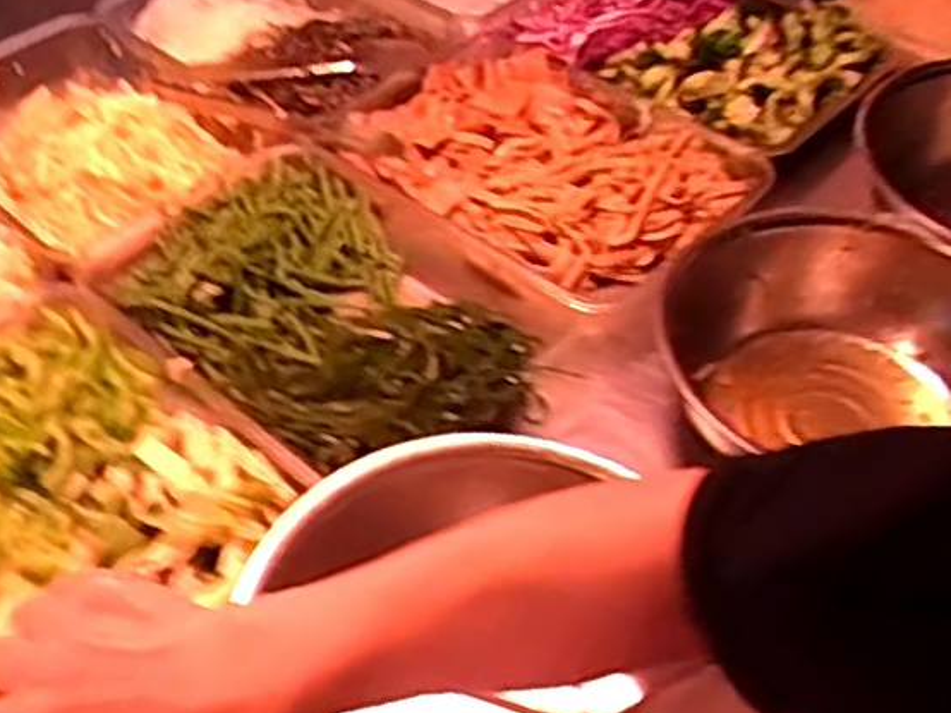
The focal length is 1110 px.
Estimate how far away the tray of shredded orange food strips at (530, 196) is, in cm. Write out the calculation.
Endpoints: (351, 113), (666, 262)
True size ≈ 32.5 cm
Size in the image = √((666 − 351)² + (262 − 113)²) = 348 px
Distance from the camera = focal length × true size ÷ size in the image = 1110 × 32.5 ÷ 348 = 103.7 cm
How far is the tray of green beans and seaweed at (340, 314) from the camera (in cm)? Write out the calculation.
Endpoints: (220, 181), (502, 431)
True size ≈ 30.5 cm
Size in the image = √((502 − 220)² + (431 − 181)²) = 377 px
Distance from the camera = focal length × true size ÷ size in the image = 1110 × 30.5 ÷ 377 = 89.8 cm
